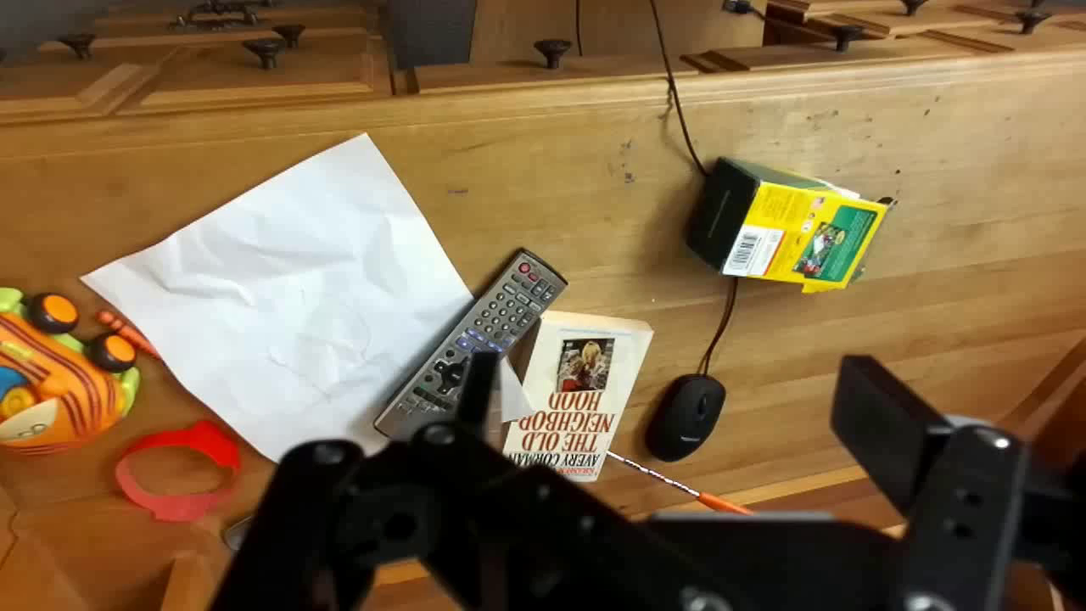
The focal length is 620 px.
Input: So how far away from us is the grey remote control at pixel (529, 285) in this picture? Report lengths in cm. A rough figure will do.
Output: roughly 48 centimetres
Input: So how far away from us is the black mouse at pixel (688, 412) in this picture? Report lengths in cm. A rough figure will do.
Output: roughly 60 centimetres
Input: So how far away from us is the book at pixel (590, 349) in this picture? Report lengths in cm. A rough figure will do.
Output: roughly 53 centimetres
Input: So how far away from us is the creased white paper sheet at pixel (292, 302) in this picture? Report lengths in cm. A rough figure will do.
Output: roughly 45 centimetres
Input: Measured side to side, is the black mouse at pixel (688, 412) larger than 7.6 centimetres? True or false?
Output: false
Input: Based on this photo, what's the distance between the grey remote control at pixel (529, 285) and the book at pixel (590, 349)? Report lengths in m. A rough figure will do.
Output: roughly 0.09 metres
